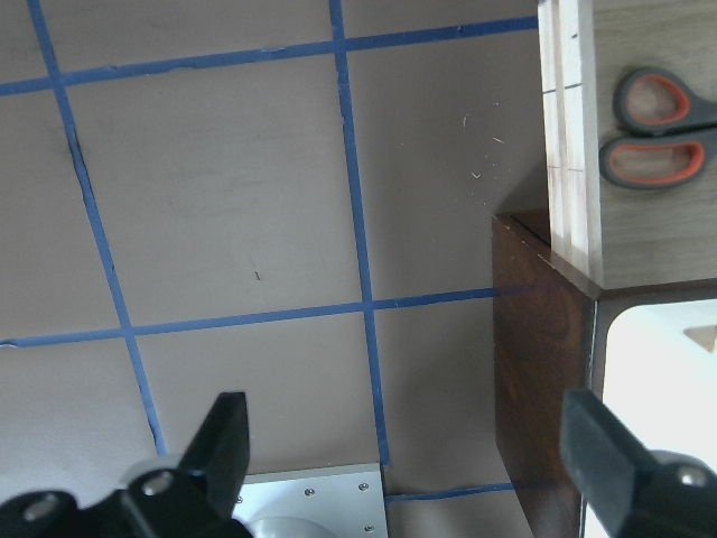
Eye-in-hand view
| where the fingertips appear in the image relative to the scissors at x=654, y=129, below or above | below |
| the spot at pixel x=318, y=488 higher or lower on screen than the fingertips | lower |
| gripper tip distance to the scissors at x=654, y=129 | 27.5 centimeters |
